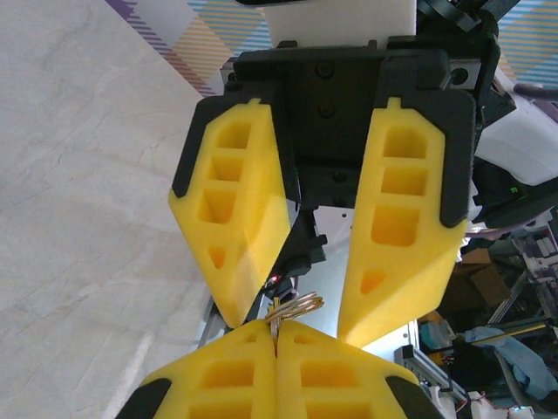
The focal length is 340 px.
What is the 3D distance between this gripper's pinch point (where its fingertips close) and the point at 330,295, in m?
0.571

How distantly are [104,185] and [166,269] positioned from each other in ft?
0.421

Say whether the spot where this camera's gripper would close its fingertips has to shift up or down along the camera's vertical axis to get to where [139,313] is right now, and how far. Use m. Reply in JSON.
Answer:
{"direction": "down", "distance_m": 0.080}

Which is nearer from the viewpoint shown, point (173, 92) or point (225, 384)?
point (225, 384)

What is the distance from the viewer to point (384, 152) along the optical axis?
9.1 cm

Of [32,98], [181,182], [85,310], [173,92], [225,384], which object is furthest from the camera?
[173,92]

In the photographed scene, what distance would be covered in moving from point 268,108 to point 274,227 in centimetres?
3.8

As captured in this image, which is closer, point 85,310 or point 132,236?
point 85,310

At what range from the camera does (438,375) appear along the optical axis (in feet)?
2.616

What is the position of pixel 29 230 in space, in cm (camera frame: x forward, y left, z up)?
(33.7, 24.4, -1.9)

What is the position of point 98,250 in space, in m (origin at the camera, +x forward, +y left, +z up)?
(0.379, 0.195, -0.045)

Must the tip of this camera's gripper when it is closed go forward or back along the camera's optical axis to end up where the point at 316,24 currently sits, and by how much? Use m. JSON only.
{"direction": "forward", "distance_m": 0.030}

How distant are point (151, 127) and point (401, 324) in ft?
1.650

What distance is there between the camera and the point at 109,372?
335 mm

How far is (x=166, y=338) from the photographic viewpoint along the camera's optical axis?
391mm

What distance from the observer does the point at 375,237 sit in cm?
8.5

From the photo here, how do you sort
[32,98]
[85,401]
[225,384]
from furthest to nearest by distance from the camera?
1. [32,98]
2. [85,401]
3. [225,384]

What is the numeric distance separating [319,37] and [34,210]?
350mm

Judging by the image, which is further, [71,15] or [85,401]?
[71,15]

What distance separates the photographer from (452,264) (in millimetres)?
80

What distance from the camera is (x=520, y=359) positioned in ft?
5.767

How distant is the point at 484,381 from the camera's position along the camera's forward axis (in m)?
1.937

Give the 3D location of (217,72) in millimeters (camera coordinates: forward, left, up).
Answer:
(667, 110, 271)

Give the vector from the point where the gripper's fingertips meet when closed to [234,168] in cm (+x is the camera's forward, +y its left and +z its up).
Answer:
(0.9, 1.3, 4.8)

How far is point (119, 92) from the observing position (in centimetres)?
49.8

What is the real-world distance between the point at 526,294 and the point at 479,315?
1.621 feet

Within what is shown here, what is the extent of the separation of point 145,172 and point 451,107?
1.446ft
